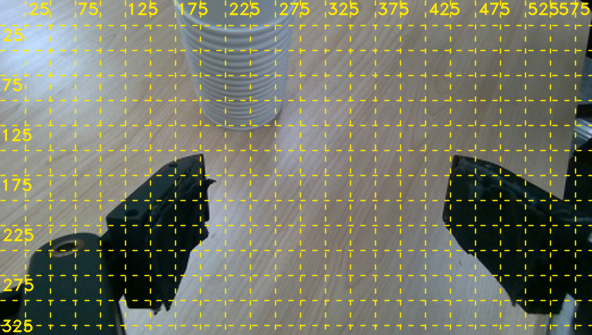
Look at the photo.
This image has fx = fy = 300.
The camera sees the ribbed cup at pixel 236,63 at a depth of 18 cm.
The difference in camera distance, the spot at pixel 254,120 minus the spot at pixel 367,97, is -4 cm.
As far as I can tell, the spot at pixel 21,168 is 21 cm from the camera.
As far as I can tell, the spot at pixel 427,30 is 33 cm from the camera.
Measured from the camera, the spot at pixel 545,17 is 37 cm away.
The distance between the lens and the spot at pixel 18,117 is 23 cm.
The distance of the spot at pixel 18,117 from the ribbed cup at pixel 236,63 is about 18 cm.
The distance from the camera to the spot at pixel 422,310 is 19 cm.
